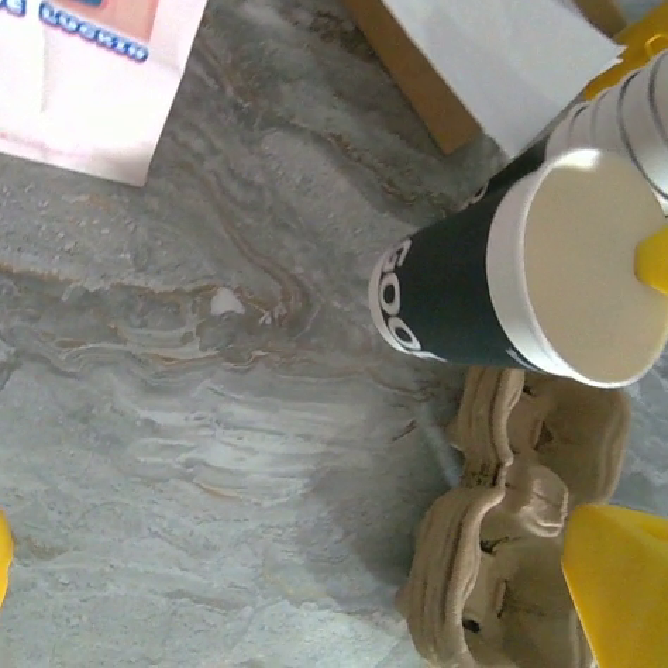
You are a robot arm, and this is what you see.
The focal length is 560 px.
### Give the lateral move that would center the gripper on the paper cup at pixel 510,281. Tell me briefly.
Something like 7.8 cm right.

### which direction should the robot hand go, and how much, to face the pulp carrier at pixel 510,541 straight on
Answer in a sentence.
Jog 13.8 cm right and 18.7 cm down.

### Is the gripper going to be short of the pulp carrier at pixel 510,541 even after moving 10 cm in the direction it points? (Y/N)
Y.

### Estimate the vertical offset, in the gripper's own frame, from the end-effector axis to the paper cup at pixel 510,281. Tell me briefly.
A correction of 0.5 cm up.

